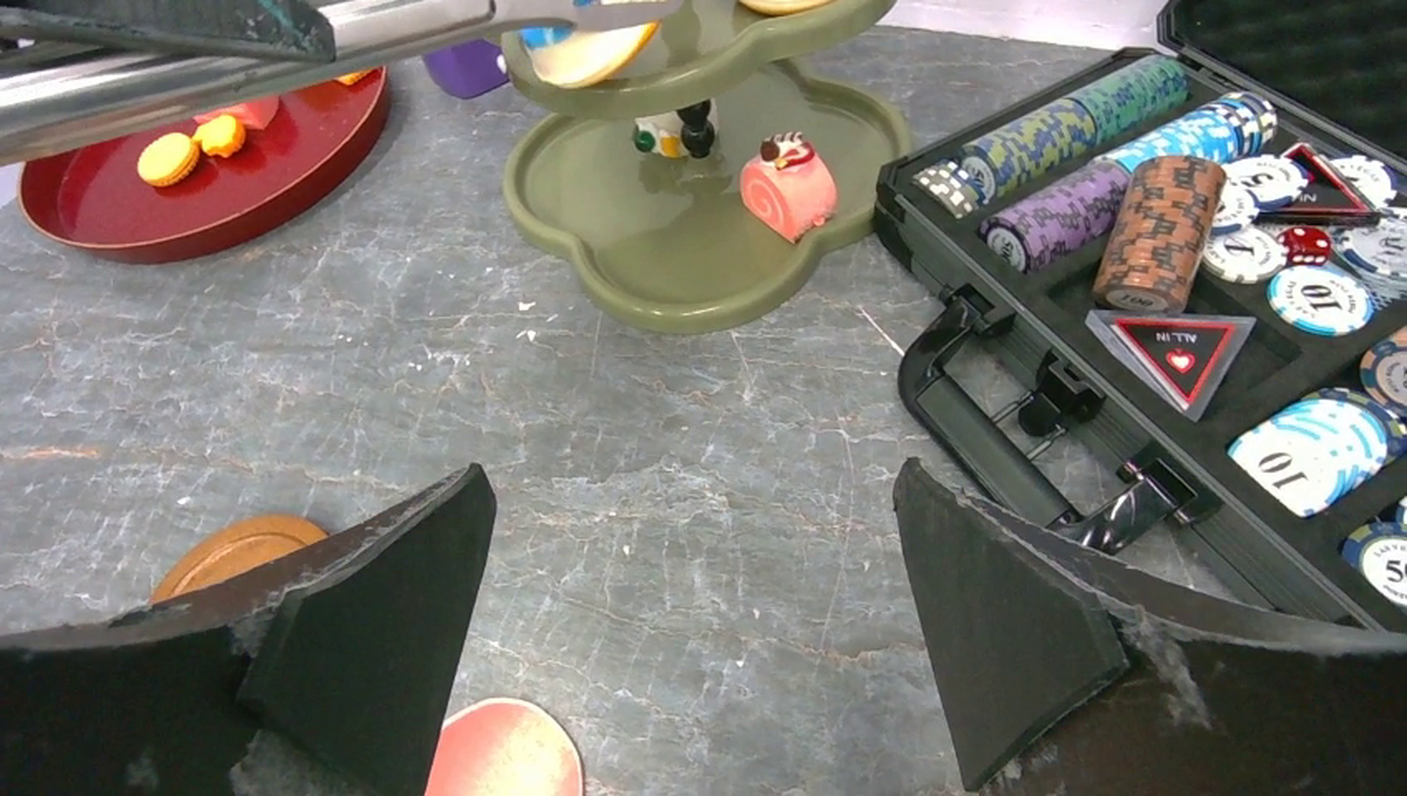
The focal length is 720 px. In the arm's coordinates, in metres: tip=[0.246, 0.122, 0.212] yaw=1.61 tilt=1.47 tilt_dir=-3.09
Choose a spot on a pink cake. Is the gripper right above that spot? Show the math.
Pink cake: at (783, 183)
Spot straight below the gripper: (753, 687)
Error right in the image ≈ 0.033 m
Error up in the image ≈ 0.272 m
Image right, in the arm's axes = (cos(yaw), sin(yaw)) = (cos(1.61), sin(1.61)) = (-0.039, 0.999)
Image up, in the arm's axes = (-sin(yaw), cos(yaw)) = (-0.999, -0.039)
Move = error right * image right + error up * image up = 0.033 * (-0.039, 0.999) + 0.272 * (-0.999, -0.039) = (-0.273, 0.022) m
Goal = tip + move = (0.246, 0.122) + (-0.273, 0.022) = (-0.027, 0.144) m
Distance to move = sqrt((-0.273)^2 + 0.022^2) = 0.274 m
Lined up (within 0.02 m)? 0.274 >= 0.02, so no
